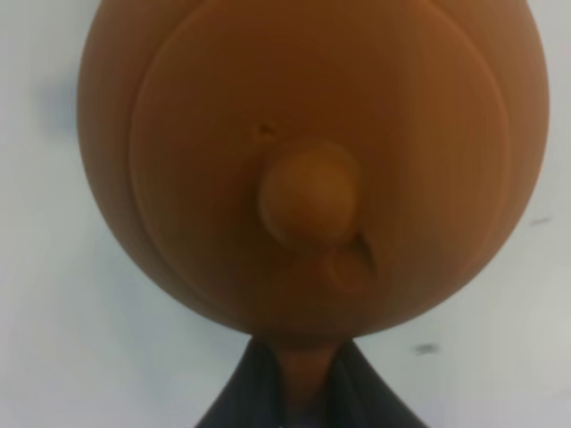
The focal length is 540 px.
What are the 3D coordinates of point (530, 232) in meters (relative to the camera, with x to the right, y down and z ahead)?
(0.097, 0.008, 0.215)

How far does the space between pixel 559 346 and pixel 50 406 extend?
0.244 metres

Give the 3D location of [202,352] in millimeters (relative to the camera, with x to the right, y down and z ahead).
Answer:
(-39, 67, 257)

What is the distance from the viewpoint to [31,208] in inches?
10.59

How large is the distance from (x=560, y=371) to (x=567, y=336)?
0.048 feet

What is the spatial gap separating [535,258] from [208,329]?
5.70 inches

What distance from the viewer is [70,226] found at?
0.266 metres

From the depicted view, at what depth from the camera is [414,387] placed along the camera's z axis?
0.235 m

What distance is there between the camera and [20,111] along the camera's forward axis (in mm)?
261

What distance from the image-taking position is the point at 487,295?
0.728ft

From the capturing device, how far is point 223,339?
0.253 m

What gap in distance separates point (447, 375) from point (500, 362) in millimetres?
22

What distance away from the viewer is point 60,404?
0.282 meters

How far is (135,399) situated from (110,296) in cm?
5.4

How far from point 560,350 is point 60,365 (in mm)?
233

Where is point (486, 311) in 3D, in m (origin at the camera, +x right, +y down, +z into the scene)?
(0.082, 0.041, 0.223)

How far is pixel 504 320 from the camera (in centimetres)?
22.1

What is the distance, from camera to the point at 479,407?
0.230m
